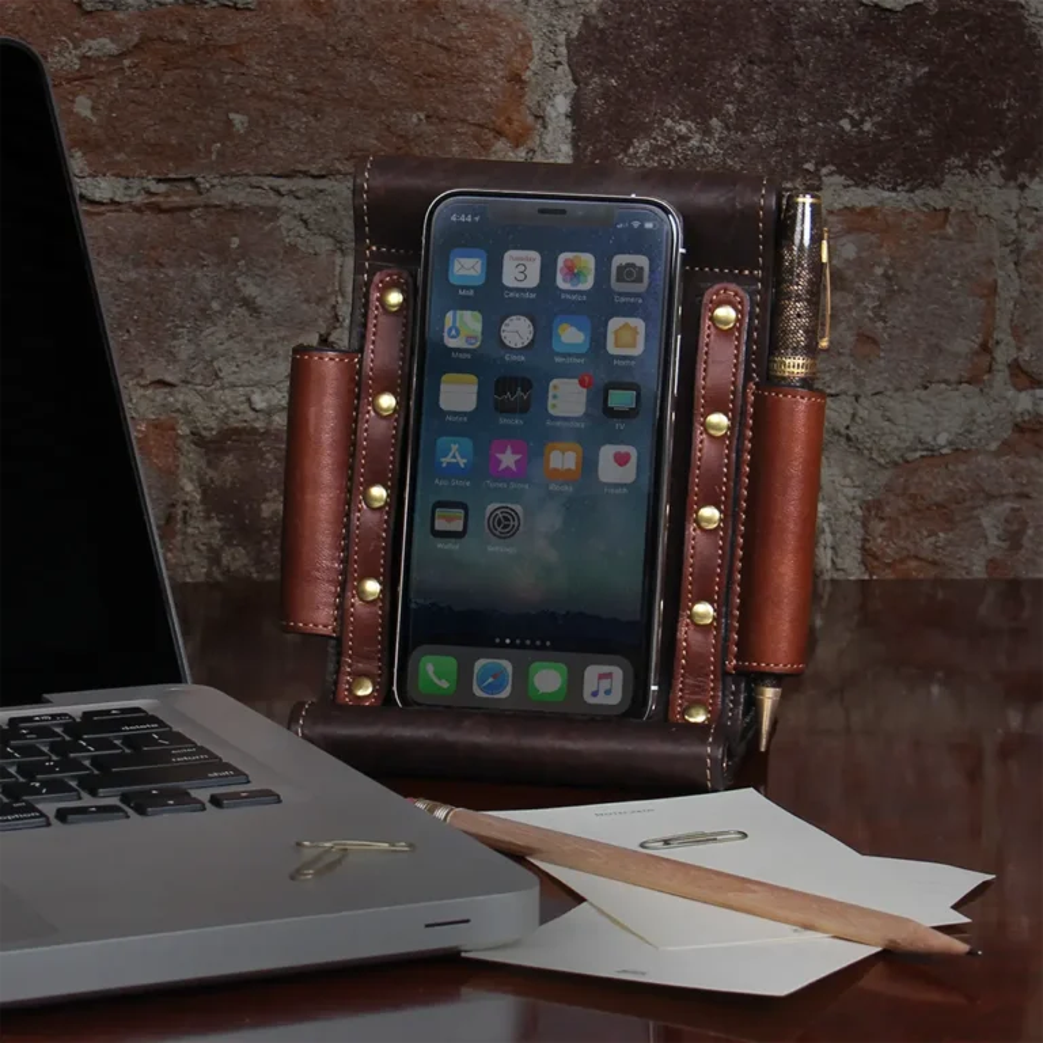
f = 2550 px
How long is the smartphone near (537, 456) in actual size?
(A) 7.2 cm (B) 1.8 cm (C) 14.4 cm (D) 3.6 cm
(C)

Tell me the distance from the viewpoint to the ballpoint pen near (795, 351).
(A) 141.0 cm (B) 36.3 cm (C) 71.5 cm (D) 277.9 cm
(C)

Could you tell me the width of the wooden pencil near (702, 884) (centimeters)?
0.8 cm

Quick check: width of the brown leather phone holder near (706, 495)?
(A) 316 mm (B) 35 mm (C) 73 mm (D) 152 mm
(D)

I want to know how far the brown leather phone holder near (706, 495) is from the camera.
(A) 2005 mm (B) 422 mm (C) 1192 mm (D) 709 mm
(D)

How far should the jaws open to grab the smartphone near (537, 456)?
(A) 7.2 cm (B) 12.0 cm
(A)

